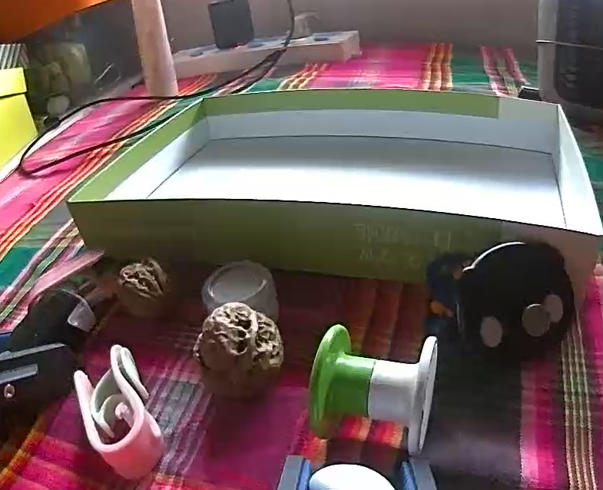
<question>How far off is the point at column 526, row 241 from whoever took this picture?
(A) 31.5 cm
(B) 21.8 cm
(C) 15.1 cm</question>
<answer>(C)</answer>
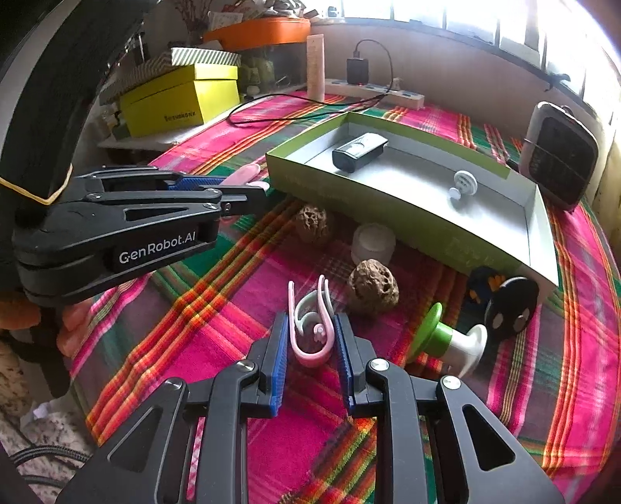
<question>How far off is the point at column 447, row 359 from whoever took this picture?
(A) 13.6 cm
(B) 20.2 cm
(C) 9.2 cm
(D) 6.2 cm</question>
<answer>(C)</answer>
